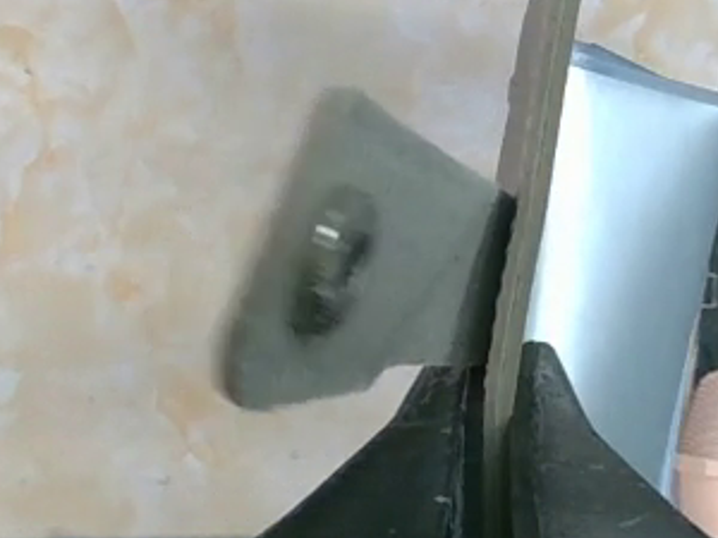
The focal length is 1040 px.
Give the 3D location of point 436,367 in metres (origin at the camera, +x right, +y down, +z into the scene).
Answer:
(0.010, 0.012, 0.132)

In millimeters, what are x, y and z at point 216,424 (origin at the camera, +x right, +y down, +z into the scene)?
(-49, 54, 376)

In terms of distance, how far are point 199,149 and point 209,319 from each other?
0.215ft

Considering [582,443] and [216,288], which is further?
[216,288]

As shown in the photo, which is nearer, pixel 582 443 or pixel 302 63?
pixel 582 443

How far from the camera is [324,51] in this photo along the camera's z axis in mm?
403

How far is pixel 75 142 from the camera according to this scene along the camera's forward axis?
0.41 m

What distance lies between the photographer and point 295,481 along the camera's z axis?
367mm

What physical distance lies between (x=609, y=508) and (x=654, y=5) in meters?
0.34

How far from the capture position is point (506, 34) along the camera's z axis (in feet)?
1.29

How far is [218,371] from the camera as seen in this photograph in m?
0.38

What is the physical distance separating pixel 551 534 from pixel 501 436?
26mm

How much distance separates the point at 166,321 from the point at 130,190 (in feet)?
0.17

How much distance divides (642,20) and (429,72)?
0.09m

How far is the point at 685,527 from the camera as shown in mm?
75

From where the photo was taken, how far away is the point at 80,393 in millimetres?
386

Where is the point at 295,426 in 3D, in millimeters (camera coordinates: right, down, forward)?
(-21, 55, 371)

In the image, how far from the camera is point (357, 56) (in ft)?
1.31

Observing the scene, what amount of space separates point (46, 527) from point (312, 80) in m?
0.19

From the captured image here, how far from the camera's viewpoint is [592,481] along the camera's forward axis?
9.1 centimetres
